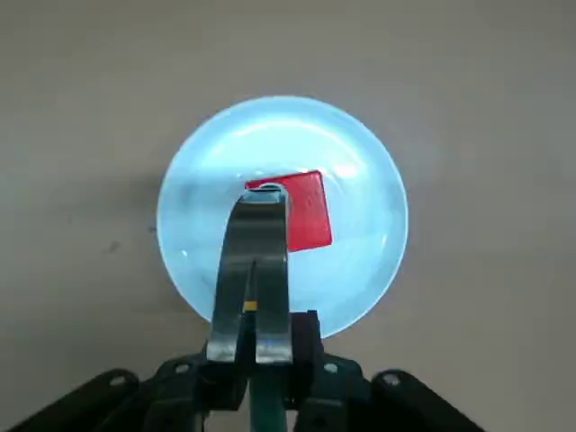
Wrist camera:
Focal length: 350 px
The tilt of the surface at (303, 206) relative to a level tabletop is 4°.
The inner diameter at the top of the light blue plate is 179 millimetres.
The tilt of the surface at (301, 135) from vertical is 86°.
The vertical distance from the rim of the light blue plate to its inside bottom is 15 millimetres.
